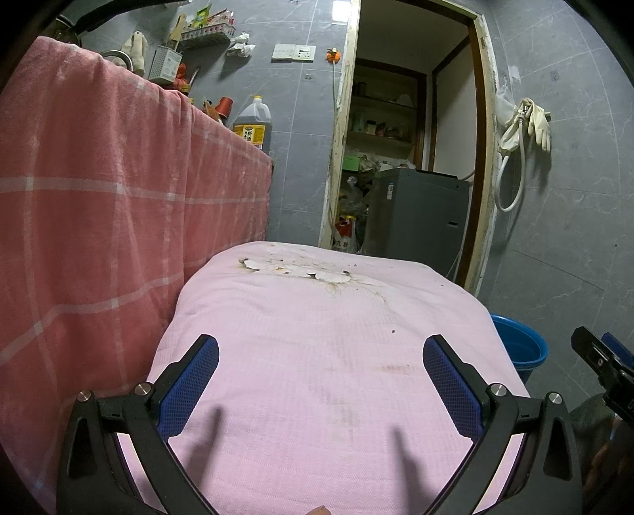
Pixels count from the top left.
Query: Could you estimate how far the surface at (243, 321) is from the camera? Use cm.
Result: 22.7cm.
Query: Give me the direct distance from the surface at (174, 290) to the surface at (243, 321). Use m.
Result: 0.139m.
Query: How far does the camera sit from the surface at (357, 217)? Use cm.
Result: 188.7cm.
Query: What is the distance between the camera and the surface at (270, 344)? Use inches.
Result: 7.8in.
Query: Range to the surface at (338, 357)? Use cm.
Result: 19.3cm.
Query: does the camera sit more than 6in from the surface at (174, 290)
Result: Yes.
